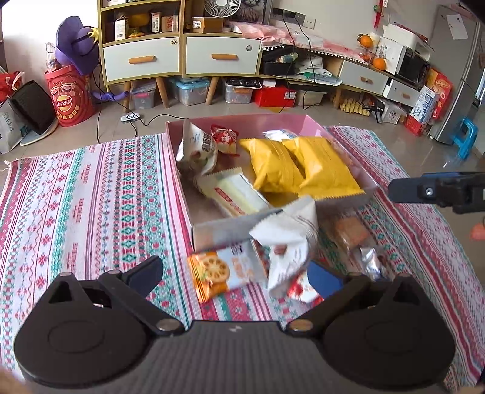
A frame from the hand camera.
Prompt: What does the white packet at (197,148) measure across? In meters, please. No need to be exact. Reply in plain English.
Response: Probably around 0.05 meters.

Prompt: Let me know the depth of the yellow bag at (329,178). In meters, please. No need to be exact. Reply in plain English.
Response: It's 0.23 meters away.

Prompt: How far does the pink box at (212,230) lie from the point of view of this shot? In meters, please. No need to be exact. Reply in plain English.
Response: Roughly 0.21 meters.

